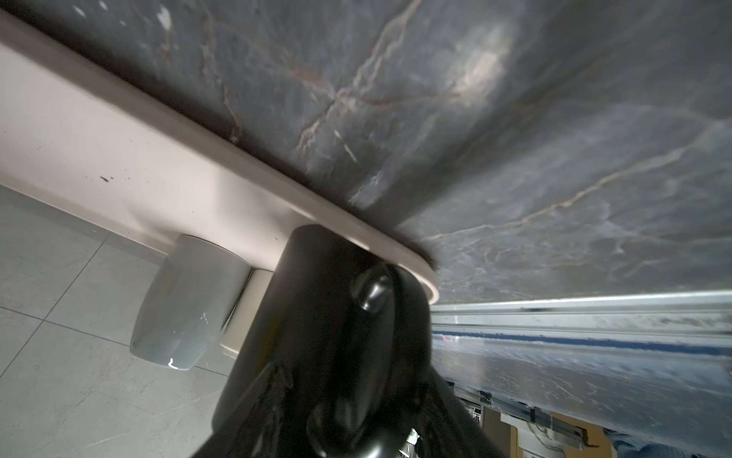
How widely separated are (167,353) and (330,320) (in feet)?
0.632

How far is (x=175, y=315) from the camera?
227 mm

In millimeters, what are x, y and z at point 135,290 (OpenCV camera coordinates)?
(-535, 143, 641)

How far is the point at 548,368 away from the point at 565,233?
0.235 meters

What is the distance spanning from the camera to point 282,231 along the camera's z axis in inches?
6.44

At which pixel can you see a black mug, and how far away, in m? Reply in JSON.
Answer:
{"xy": [316, 316], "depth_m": 0.112}

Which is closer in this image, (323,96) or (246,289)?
(323,96)

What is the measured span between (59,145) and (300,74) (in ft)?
0.616

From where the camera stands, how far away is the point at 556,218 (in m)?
0.086

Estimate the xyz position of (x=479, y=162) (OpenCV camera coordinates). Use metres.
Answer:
(0.039, -0.019, 0.077)

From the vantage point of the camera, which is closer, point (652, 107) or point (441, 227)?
point (652, 107)

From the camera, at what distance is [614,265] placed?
0.097 m

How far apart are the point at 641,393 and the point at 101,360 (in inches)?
35.56

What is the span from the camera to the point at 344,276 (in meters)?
0.121

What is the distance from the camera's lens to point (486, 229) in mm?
103

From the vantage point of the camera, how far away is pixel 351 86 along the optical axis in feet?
0.226

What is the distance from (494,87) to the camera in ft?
0.191

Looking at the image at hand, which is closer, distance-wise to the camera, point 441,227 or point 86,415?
point 441,227
